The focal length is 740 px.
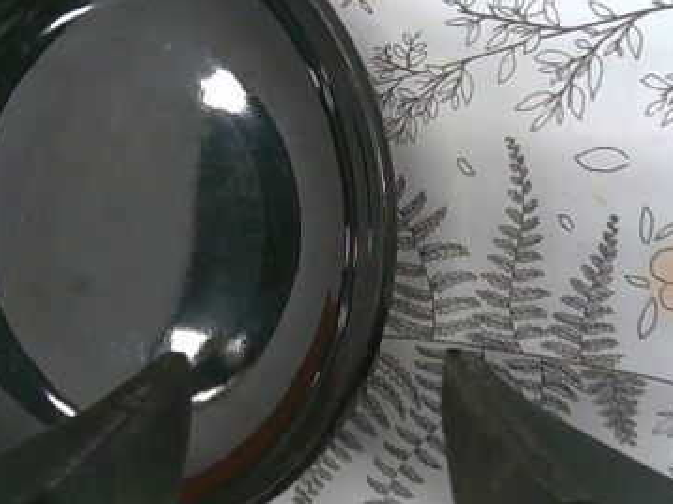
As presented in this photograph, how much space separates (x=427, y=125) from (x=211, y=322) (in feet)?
0.228

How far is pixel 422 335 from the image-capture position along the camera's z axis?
17.6cm

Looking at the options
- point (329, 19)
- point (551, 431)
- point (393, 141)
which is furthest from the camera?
point (393, 141)

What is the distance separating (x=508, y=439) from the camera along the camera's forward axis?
0.320 feet

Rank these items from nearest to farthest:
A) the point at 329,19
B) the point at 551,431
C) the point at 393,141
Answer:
the point at 551,431 → the point at 329,19 → the point at 393,141

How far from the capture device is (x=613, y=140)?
15.9 cm

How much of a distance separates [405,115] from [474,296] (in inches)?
1.78

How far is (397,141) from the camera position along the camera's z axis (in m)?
0.177

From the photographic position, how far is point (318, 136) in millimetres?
160

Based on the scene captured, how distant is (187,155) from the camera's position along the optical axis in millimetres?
180

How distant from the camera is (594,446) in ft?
0.311

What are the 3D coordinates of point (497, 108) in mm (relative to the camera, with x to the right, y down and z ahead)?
(36, -32, 167)

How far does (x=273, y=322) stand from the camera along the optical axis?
170mm

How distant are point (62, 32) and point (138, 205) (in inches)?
1.89

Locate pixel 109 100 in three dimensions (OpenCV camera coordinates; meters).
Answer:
(-0.057, -0.038, 0.186)

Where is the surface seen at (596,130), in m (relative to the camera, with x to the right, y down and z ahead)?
(0.056, -0.026, 0.160)

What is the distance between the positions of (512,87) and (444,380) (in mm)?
67

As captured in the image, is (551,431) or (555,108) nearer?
(551,431)

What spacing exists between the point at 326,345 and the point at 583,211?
2.47 inches

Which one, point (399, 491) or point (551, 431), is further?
point (399, 491)

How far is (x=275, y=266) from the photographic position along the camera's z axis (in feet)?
0.558

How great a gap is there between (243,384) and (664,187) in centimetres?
10.2

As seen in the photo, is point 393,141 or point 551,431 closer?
point 551,431
